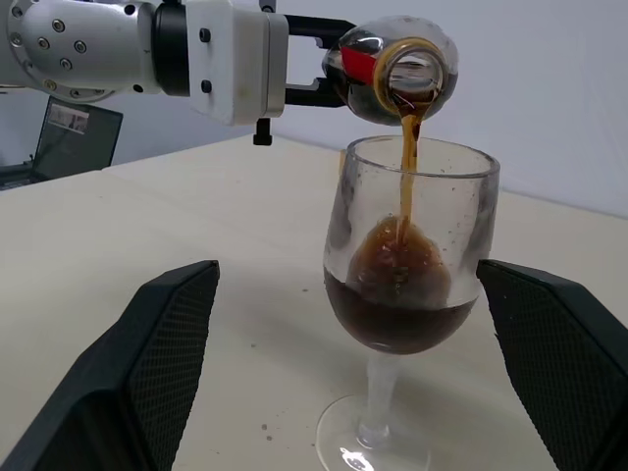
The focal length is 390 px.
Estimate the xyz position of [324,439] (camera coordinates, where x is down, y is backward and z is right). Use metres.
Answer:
(0.118, -0.224, 0.008)

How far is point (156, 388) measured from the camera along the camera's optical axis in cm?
6.3

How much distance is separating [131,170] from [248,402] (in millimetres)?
542

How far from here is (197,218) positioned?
0.48 m

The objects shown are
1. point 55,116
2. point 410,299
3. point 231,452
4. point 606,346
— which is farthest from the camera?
point 55,116

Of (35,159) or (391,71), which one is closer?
(391,71)

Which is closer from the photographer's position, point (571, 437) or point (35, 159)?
point (571, 437)

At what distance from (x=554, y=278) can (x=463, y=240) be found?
0.06m

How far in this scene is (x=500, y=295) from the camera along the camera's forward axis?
0.304 feet

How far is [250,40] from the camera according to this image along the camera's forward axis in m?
0.16

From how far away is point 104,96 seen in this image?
0.731 feet

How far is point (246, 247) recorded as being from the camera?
0.42 metres

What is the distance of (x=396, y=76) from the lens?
15.5 cm

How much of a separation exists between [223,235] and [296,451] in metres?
0.28

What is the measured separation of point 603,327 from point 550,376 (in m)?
0.01

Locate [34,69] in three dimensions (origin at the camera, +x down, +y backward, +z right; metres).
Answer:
(-0.089, -0.201, -0.146)

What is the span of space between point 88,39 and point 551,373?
23.7 cm

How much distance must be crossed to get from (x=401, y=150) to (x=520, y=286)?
0.09m

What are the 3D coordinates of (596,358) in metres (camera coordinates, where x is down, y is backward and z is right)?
(0.019, -0.062, 0.046)

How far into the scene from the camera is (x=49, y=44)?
19.4 centimetres

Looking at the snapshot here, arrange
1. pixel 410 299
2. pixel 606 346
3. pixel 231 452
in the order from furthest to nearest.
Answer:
pixel 231 452 → pixel 410 299 → pixel 606 346

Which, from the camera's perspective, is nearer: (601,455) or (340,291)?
(601,455)

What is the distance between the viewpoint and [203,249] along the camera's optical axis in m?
0.41
